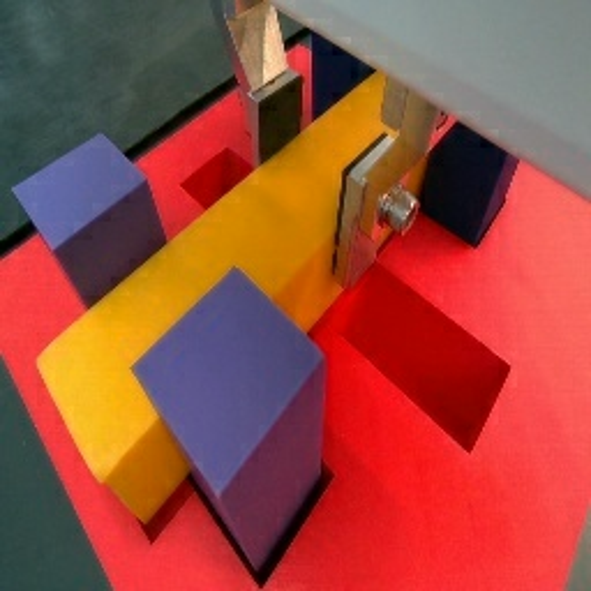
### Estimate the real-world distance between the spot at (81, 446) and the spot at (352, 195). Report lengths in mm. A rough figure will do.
88mm

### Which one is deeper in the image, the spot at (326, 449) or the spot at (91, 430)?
the spot at (326, 449)

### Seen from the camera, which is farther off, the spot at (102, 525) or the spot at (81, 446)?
the spot at (102, 525)

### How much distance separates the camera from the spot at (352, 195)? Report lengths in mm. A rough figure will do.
108mm

